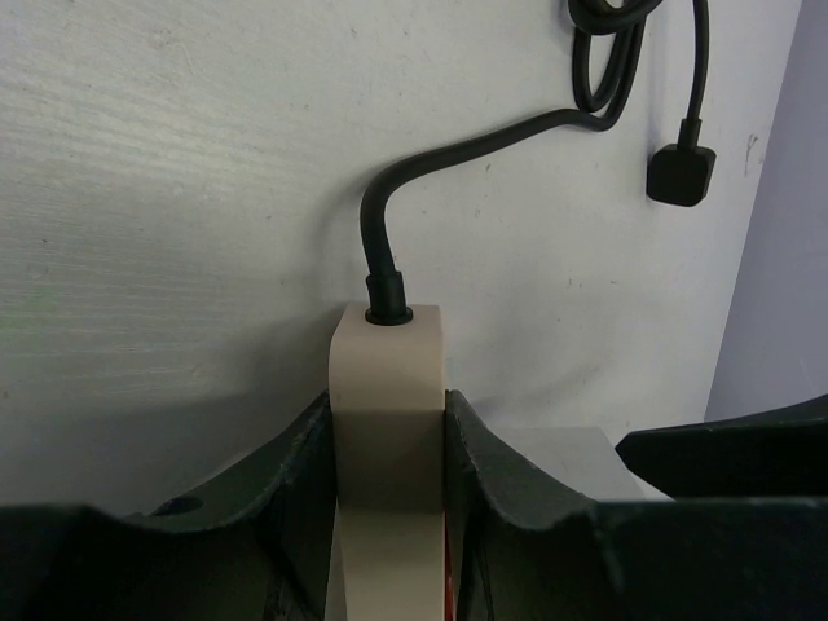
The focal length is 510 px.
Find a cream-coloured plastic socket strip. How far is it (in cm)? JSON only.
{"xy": [386, 371], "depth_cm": 11.9}
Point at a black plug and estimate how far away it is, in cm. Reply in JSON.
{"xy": [679, 171], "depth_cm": 31.5}
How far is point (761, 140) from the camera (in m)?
0.564
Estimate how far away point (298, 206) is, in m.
0.138
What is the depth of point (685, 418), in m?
0.539
